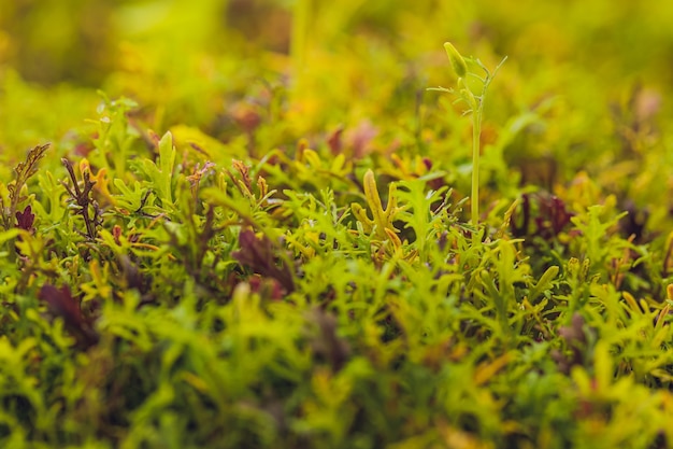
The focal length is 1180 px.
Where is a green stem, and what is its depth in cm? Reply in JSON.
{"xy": [475, 163], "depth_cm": 32.8}
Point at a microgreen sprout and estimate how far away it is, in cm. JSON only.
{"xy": [471, 109], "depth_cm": 33.4}
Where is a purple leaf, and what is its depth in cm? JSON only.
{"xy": [69, 313], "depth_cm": 28.9}
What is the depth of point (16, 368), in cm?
27.9
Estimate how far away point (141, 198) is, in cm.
32.7
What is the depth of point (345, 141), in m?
0.41
